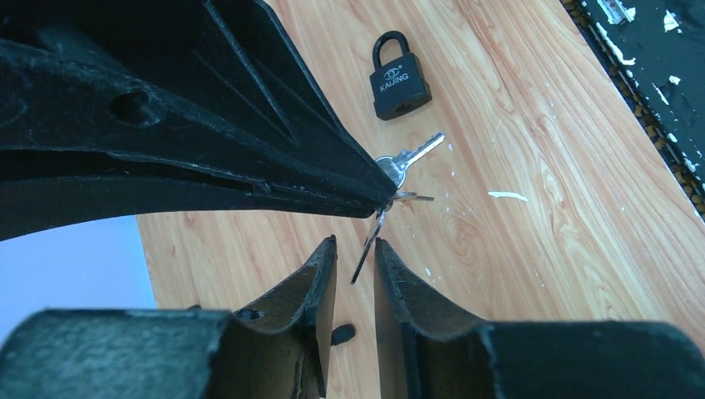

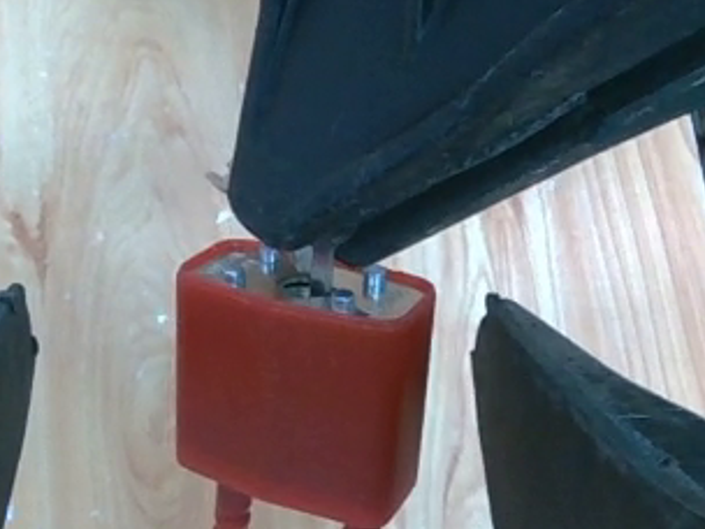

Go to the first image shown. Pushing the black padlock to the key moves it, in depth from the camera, closer
